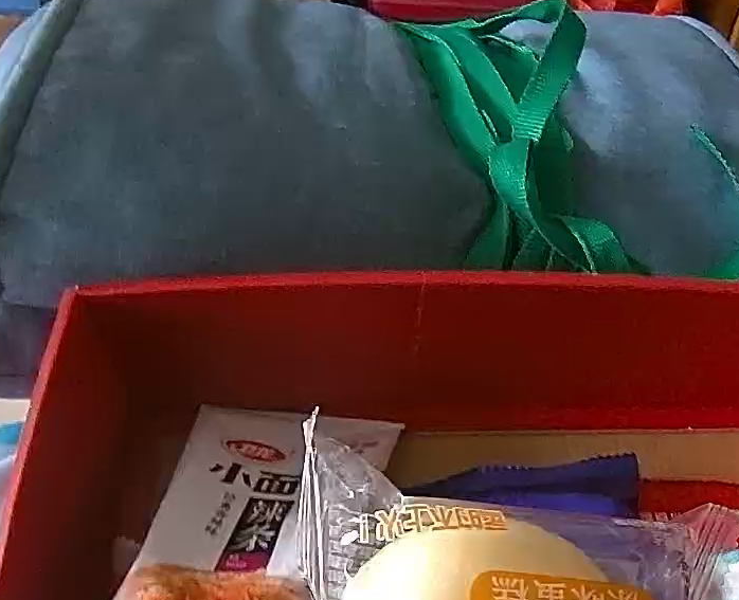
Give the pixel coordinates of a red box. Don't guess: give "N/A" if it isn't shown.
(455,343)

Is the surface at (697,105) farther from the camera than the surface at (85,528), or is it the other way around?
The surface at (697,105), by depth.

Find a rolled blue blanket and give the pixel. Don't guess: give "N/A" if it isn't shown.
(246,150)

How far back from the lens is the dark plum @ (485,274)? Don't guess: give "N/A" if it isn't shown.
N/A

